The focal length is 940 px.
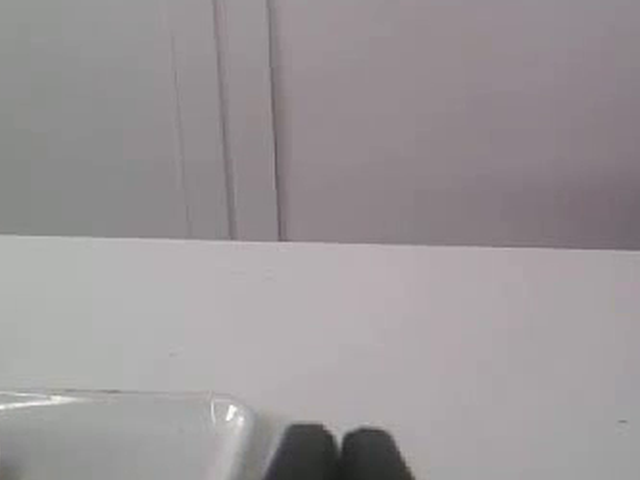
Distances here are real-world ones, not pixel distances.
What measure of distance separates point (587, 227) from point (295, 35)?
38.5cm

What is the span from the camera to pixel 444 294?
0.68m

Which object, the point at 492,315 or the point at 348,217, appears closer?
the point at 492,315

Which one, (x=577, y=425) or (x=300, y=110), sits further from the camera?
(x=300, y=110)

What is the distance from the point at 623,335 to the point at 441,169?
465 mm

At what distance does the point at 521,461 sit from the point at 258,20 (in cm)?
66.0

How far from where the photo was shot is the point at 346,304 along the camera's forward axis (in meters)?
0.68

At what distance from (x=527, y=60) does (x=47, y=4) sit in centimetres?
52.8

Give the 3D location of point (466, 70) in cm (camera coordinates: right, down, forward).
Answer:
(15.6, -18.1, 100.6)

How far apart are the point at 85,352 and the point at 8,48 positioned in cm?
57.7

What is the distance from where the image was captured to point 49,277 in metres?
0.75

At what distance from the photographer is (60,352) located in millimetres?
627

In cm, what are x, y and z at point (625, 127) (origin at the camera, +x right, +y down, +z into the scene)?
(32.4, -11.9, 100.1)

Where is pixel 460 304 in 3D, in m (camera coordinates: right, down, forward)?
(0.099, 0.046, 0.668)

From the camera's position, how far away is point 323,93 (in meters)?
1.04

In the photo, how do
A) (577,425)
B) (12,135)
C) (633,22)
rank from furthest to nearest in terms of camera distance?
(12,135), (633,22), (577,425)

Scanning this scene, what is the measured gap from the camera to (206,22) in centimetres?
103.0

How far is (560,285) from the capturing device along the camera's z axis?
69.0 centimetres

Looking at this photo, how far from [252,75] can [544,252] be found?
0.43 metres

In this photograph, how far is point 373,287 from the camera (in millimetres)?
703

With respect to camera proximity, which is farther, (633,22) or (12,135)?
(12,135)

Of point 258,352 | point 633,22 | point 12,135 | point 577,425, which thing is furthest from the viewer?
point 12,135

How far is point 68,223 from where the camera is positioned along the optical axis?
1150 millimetres
